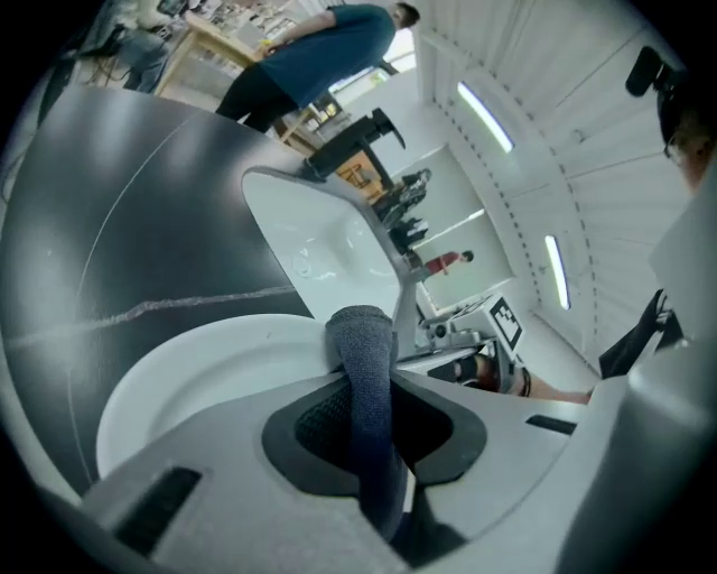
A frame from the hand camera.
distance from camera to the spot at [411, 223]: 3.591 metres
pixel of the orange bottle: not in view
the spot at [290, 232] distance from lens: 0.364 metres
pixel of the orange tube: not in the image
